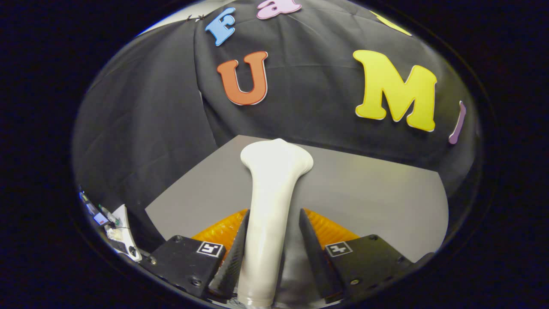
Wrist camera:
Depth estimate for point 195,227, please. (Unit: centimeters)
~12.6 cm.
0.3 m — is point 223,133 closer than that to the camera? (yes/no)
No.
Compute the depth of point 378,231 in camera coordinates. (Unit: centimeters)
~11.0 cm.
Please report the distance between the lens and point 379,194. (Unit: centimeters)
~16.3 cm.
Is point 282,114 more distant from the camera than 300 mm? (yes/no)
Yes.
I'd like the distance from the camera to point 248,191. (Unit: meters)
~0.187 m.
